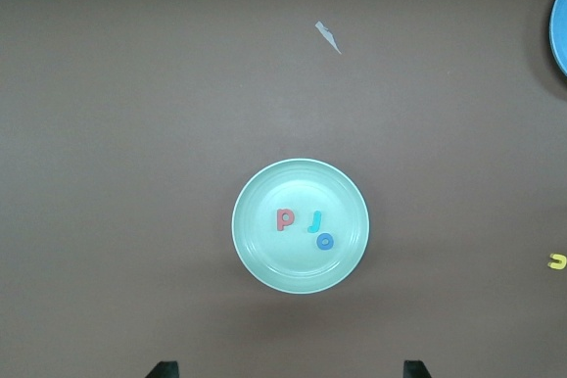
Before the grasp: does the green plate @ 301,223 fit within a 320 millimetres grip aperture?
yes
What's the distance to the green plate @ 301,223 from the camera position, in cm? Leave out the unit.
56.3
